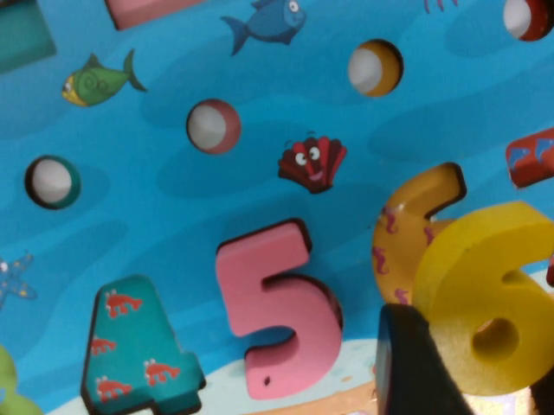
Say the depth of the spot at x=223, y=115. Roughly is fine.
About 119 mm
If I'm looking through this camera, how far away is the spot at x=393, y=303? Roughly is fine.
About 128 mm
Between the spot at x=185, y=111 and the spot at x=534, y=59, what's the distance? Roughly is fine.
About 79 mm
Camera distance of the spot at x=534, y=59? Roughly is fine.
About 119 mm
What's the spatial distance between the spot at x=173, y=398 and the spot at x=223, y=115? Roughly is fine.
About 70 mm
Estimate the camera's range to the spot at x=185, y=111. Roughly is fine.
About 117 mm
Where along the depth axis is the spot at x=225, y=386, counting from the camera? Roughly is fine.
About 131 mm
